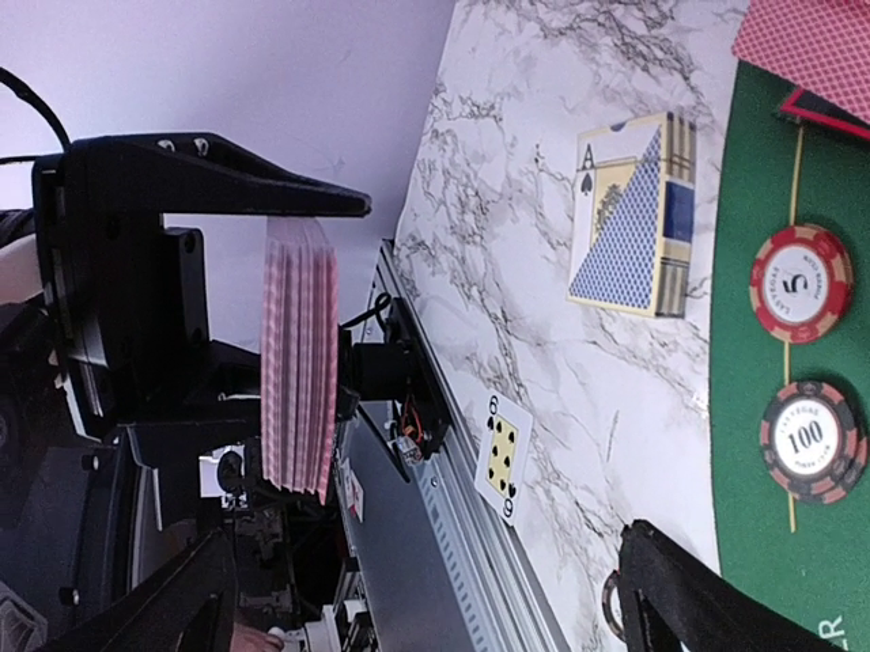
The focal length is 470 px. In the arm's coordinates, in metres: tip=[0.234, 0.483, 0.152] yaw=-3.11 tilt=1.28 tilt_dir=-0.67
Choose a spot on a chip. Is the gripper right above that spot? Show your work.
Chip: at (802, 281)
Going straight down, the gripper lands at: (756, 479)
Error right in the image ≈ 0.032 m
Error up in the image ≈ 0.068 m
Image right, in the arm's axes = (cos(yaw), sin(yaw)) = (cos(-3.11), sin(-3.11)) = (-1.000, -0.032)
Image up, in the arm's axes = (-sin(yaw), cos(yaw)) = (0.032, -1.000)
Move = error right × image right + error up × image up = 0.032 × (-1.000, -0.032) + 0.068 × (0.032, -1.000) = (-0.030, -0.069) m
Target = tip + move = (0.234, 0.483) + (-0.030, -0.069) = (0.204, 0.414) m
Length of the move = √((-0.030)² + (-0.069)²) = 0.075 m
Lined up (within 0.02 m)? 0.075 ≥ 0.02, so no
